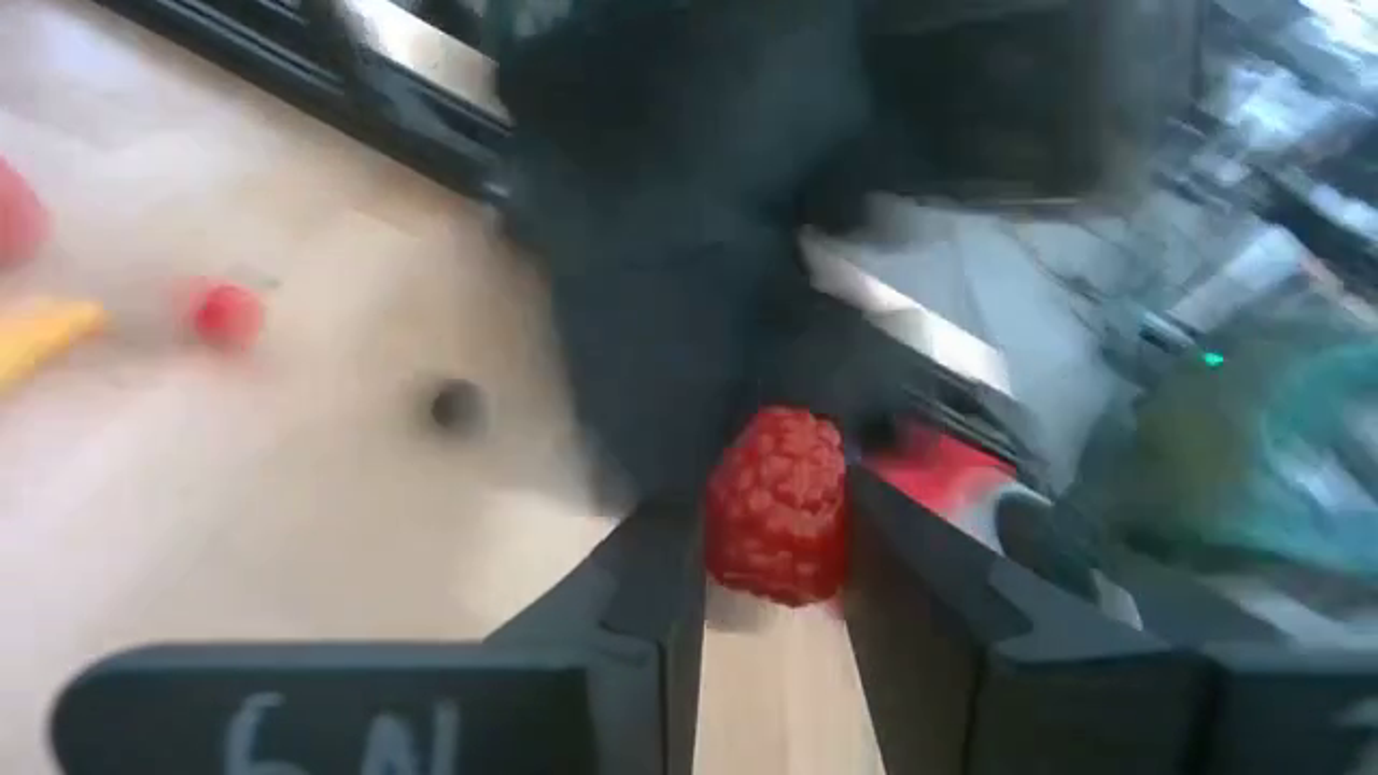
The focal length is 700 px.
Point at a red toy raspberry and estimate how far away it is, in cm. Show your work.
Position in the image: (778, 526)
Edge pixels: (776, 407), (776, 599)
Span in pixels = 599 - 407 = 192 px
Physical span: about 2.8 cm
Depth = focal length * physical span / span in pixels = 700 * 2.8 / 192 = 10.2 cm
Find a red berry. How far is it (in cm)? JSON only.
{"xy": [227, 315], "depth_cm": 28.6}
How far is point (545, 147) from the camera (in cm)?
10.7
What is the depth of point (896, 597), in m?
0.07
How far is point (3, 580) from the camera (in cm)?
20.1
